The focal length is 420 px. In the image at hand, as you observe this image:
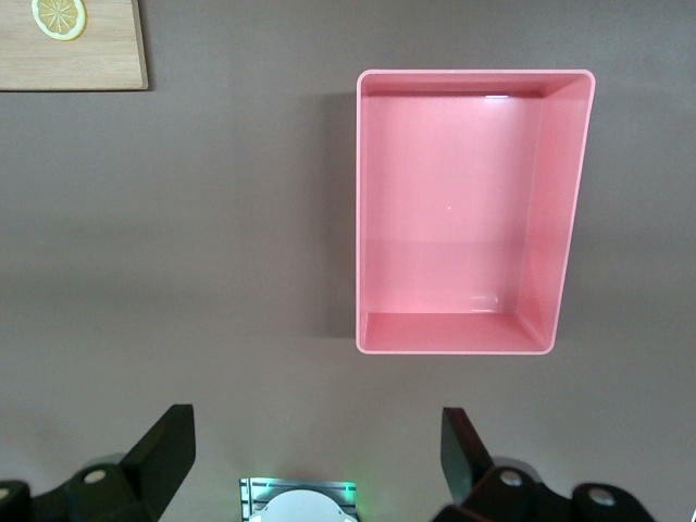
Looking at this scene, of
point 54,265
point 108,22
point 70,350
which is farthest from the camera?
point 70,350

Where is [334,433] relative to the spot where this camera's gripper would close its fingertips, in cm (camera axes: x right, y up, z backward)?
(-1.5, -21.2, -50.6)

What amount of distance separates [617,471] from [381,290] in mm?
498

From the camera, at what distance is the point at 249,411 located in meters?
0.661

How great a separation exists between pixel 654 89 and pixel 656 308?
0.968 feet

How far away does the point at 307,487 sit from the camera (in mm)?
704

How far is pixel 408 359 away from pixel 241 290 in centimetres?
26.4

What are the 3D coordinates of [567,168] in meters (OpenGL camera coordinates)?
(0.241, 0.106, -0.466)

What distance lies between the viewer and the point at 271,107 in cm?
52.8

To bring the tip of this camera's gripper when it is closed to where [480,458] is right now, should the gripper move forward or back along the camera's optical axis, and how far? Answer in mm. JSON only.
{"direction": "back", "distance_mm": 49}

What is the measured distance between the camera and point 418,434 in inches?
26.22

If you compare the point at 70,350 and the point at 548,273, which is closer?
the point at 548,273

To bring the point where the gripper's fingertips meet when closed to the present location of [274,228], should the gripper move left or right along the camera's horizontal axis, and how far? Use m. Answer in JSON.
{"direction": "left", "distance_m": 0.093}

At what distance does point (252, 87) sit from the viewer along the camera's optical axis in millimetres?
522

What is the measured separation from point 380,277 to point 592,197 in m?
0.299

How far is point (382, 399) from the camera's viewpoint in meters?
0.649

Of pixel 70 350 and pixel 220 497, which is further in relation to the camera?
pixel 220 497

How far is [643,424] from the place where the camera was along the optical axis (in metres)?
0.649

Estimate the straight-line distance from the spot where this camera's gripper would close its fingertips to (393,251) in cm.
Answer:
42.8

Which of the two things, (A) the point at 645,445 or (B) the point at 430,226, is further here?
(A) the point at 645,445

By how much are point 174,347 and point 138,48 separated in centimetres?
40.7

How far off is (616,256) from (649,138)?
0.155m

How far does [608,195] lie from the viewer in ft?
1.797

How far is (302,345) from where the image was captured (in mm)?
625

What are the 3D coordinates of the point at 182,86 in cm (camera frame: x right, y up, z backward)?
(-21.1, 22.1, -52.4)

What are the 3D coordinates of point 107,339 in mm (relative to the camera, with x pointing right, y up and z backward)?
(-368, -116, -630)

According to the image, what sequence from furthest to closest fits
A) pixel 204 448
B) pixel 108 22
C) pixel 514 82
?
pixel 204 448, pixel 108 22, pixel 514 82
